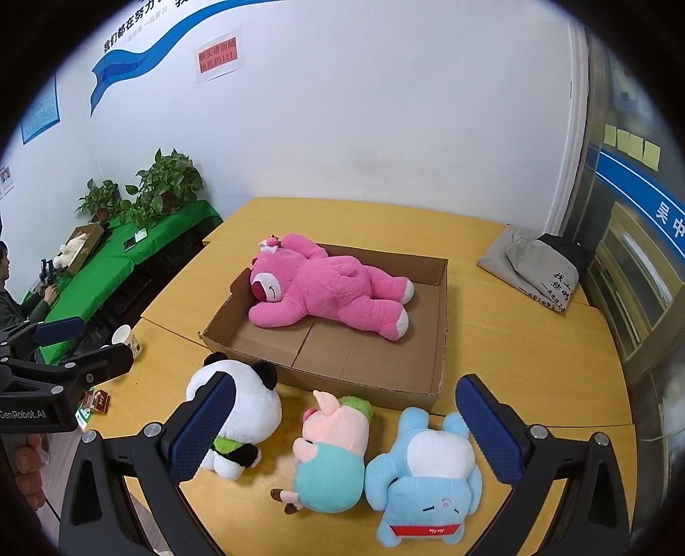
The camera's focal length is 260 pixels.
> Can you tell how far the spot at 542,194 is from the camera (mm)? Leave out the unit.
736
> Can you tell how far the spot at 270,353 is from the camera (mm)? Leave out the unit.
466
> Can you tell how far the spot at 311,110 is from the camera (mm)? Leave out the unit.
768
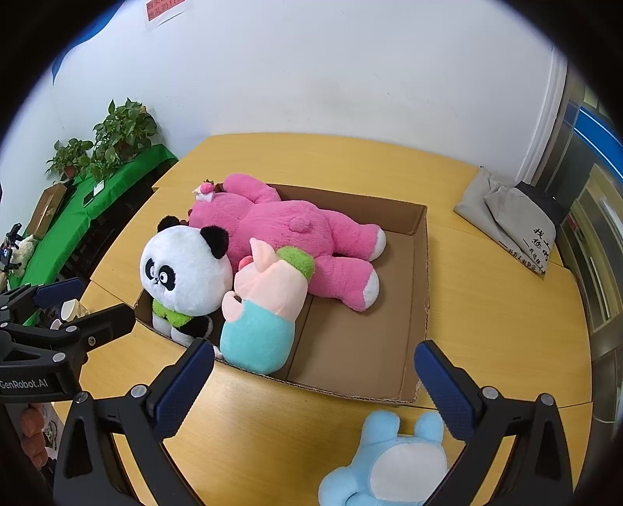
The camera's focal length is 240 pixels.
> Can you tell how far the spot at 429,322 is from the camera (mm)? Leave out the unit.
345
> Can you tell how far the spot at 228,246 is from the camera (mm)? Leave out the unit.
317
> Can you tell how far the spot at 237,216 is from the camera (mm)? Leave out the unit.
358
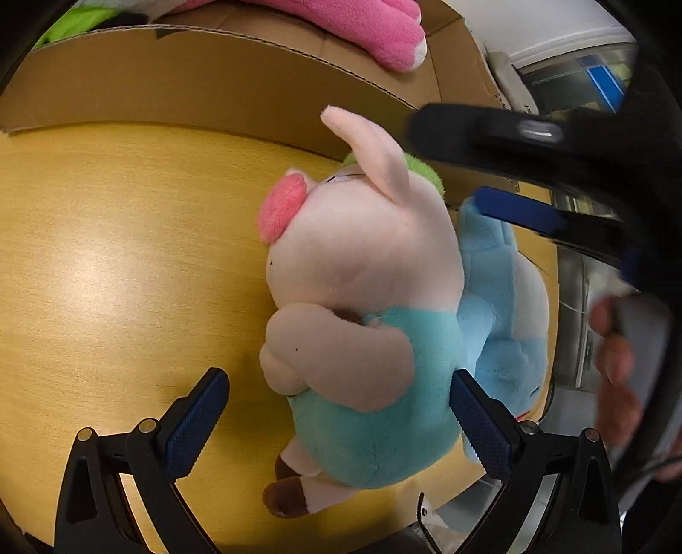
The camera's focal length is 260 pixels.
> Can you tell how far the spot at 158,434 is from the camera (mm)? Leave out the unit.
61
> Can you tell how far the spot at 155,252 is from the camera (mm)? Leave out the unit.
124
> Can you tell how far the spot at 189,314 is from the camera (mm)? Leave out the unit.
134
